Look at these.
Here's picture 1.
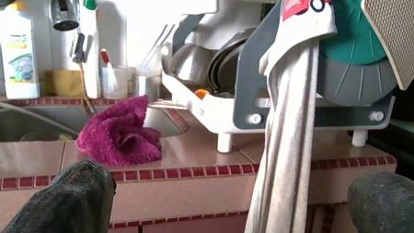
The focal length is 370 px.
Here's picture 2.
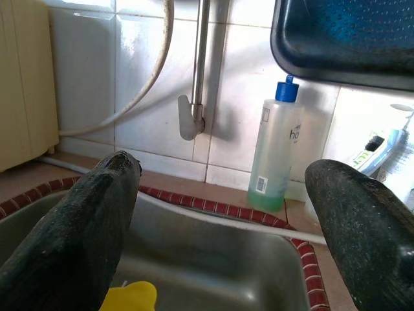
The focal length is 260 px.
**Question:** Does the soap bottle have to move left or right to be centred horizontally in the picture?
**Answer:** left

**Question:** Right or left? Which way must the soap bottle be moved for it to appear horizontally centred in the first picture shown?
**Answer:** right

